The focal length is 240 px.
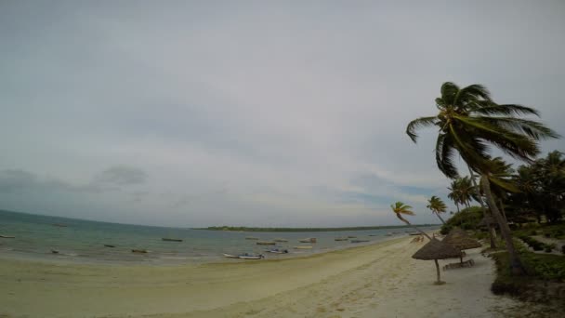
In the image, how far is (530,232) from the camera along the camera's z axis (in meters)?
22.2

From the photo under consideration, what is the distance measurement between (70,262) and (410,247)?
38474 millimetres

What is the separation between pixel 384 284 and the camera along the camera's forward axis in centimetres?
1291

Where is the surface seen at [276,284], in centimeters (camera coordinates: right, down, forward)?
(-39, 808, 1538)

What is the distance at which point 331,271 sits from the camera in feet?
64.9

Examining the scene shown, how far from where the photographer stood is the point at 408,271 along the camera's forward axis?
15953 mm

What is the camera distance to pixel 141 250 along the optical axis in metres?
29.9

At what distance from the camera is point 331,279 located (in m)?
16.3

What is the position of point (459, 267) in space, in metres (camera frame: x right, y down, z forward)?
(10.28, 6.29, 13.91)

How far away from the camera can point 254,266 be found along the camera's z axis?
74.9 ft

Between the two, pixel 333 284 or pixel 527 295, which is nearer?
pixel 527 295

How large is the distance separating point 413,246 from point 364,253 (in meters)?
7.74

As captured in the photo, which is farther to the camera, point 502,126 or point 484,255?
point 484,255

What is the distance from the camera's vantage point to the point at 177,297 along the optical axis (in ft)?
39.3

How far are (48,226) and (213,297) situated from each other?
298 ft

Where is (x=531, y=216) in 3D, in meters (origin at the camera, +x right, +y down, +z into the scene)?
(34.03, 7.82, 32.78)

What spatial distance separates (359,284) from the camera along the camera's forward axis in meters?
14.0

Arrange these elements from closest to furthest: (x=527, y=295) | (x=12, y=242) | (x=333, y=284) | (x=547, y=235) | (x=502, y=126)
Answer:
(x=527, y=295)
(x=502, y=126)
(x=333, y=284)
(x=547, y=235)
(x=12, y=242)

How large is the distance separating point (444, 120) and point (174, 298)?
1494 cm

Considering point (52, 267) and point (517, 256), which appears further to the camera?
point (52, 267)

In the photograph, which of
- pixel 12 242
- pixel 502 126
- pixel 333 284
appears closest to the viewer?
pixel 502 126

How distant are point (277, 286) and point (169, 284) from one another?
6563 mm

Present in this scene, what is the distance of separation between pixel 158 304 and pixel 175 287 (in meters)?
3.07
